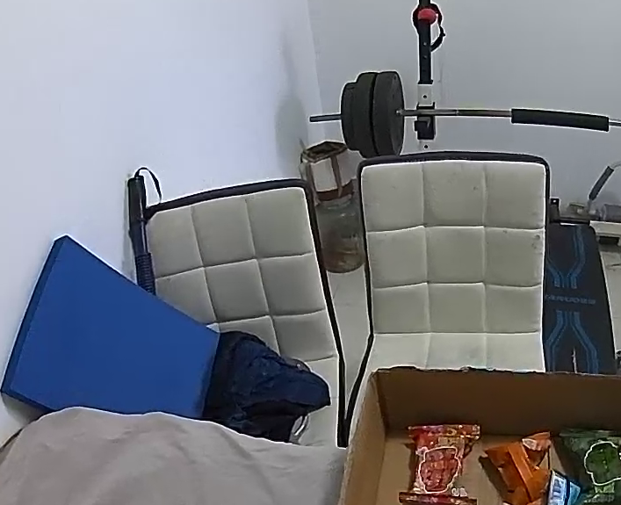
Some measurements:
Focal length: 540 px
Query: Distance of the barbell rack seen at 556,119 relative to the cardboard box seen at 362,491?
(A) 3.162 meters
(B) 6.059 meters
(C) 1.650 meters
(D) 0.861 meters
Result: (C) 1.650 meters
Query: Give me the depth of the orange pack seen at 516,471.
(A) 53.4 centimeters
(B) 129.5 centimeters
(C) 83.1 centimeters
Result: (A) 53.4 centimeters
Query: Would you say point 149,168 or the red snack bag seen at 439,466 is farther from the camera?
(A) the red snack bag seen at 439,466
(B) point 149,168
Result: (B) point 149,168
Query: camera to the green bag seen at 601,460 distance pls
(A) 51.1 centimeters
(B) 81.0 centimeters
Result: (A) 51.1 centimeters
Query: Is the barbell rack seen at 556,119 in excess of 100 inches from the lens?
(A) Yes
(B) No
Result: (B) No
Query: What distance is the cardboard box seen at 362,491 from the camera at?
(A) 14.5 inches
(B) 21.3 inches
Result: (B) 21.3 inches
